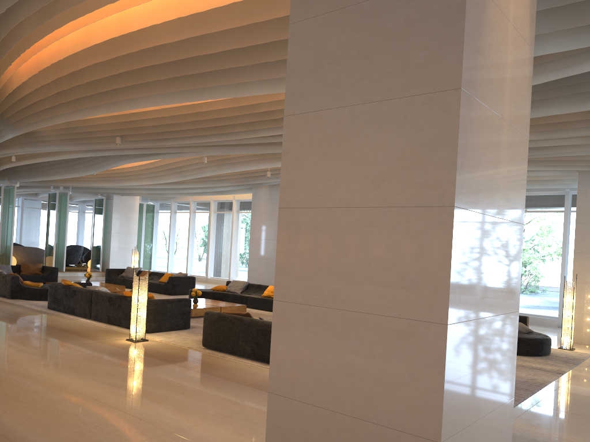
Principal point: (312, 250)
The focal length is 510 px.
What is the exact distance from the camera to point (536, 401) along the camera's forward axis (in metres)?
5.94

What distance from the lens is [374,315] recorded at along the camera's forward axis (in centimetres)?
297

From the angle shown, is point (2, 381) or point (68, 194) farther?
point (68, 194)

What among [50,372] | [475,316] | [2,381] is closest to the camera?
[475,316]

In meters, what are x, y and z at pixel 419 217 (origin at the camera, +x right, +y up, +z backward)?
(0.59, 0.18, -2.81)

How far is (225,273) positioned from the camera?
21.2m

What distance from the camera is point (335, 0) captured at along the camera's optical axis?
10.6 ft

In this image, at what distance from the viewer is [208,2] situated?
504 cm

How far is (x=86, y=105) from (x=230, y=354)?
4371 millimetres

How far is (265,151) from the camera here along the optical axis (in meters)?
10.2

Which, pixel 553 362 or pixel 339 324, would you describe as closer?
pixel 339 324

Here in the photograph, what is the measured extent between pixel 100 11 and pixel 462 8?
4467mm

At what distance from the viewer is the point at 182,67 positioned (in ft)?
20.6

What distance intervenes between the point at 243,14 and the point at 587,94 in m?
4.14

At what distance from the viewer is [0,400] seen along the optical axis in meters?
4.88

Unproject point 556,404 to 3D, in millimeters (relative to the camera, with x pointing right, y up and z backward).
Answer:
(2795, -1767, -5862)

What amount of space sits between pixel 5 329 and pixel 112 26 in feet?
17.9

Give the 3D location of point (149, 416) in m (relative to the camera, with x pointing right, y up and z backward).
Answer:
(-1.49, -1.52, -4.67)

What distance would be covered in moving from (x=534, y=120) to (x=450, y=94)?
5605mm

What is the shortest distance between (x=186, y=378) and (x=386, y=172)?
163 inches

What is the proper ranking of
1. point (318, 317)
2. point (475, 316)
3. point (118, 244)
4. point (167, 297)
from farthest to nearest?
point (118, 244) > point (167, 297) > point (318, 317) > point (475, 316)

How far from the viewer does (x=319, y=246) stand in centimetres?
324

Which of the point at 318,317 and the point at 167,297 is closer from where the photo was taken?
the point at 318,317
